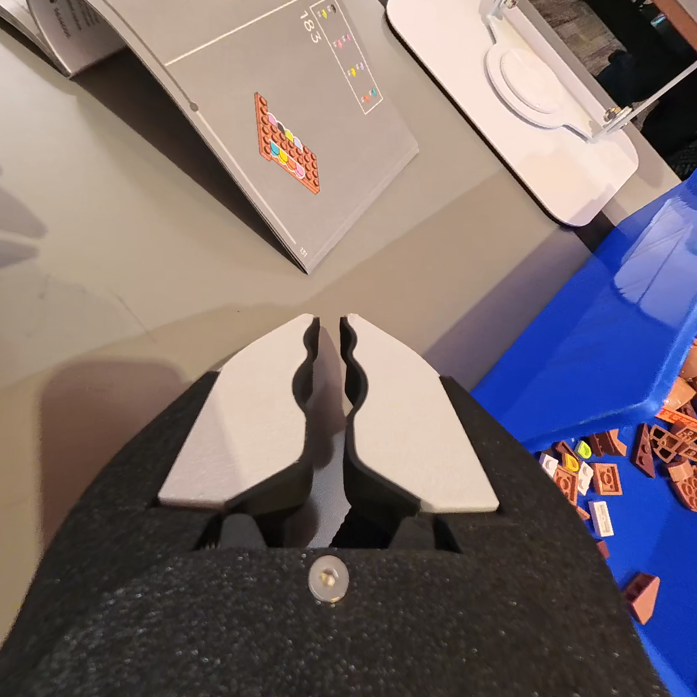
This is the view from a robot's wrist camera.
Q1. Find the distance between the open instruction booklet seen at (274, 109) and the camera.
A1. ~6.1 inches

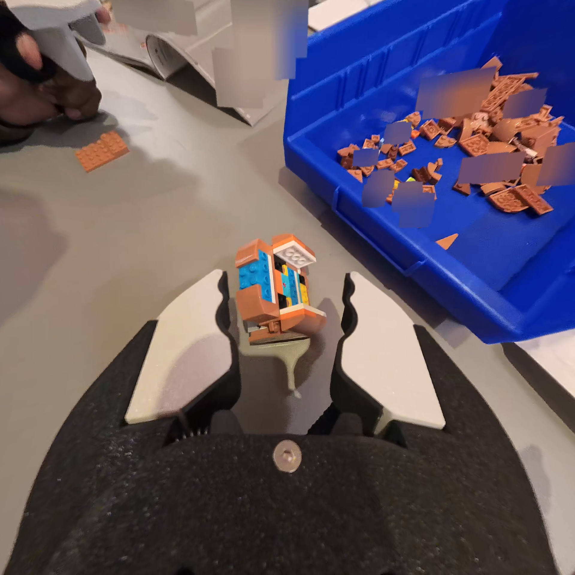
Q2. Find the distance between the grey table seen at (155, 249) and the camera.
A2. ~8.4 inches

